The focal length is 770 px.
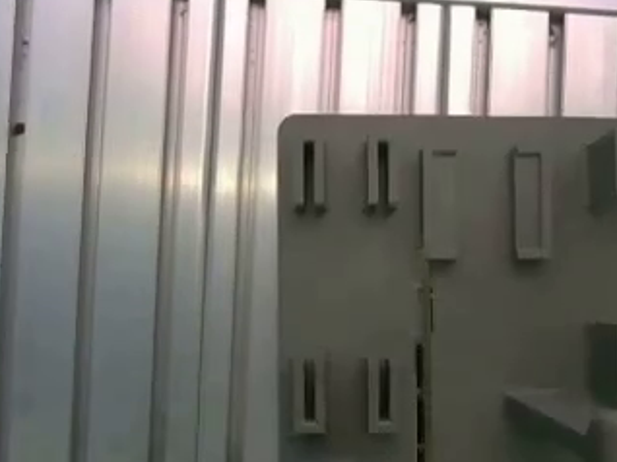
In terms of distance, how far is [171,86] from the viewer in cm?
41.6

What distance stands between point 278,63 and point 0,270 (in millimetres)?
178

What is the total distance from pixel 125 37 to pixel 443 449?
0.879 feet

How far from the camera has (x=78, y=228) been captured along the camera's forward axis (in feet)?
1.328

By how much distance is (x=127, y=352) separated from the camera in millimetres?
397

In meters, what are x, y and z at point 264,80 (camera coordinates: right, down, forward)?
(-0.022, -0.078, 0.410)

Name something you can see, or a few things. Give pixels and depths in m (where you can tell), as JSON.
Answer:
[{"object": "ram", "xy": [425, 393]}, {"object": "plate", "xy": [534, 336], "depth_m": 0.383}]

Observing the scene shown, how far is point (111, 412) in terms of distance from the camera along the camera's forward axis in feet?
1.295

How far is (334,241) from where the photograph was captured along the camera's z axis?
39.2cm

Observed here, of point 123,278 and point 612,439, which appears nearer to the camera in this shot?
point 612,439

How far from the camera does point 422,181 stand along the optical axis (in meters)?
0.392

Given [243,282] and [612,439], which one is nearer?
[612,439]

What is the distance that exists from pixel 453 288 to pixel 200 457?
15.5cm

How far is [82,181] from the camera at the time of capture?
0.407 meters

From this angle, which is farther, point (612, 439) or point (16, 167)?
point (16, 167)

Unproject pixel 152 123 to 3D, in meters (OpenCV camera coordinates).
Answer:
(-0.080, -0.055, 0.409)

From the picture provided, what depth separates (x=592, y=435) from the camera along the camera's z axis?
0.253 meters

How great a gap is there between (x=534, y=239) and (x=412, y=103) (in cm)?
9.6
